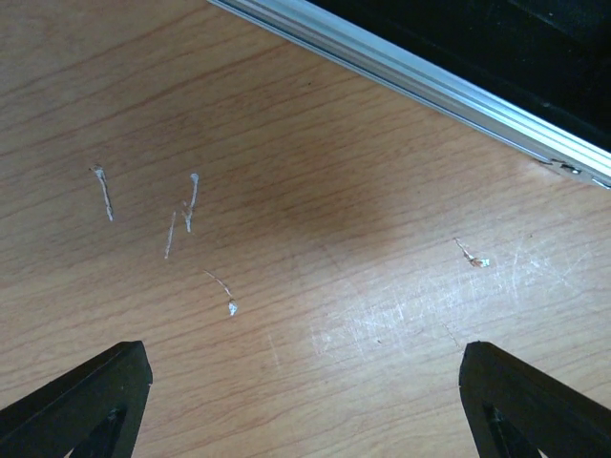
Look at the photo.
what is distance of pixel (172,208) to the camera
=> 128 millimetres
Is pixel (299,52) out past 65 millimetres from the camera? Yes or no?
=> yes
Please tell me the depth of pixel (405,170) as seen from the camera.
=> 123 millimetres
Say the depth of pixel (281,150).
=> 122 millimetres
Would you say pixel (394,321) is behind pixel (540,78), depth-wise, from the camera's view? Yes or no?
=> yes
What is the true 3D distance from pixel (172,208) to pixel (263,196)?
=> 32 millimetres
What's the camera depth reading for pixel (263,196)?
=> 126 millimetres
